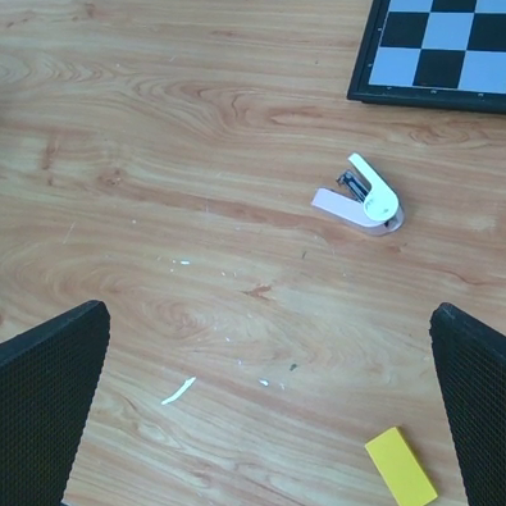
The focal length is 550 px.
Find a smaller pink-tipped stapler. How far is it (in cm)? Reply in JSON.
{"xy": [372, 212], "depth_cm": 40.6}
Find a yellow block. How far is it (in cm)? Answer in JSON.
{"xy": [409, 484], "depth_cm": 35.3}
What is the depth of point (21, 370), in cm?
10.2
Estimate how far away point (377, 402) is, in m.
0.388
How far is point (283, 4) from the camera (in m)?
0.532
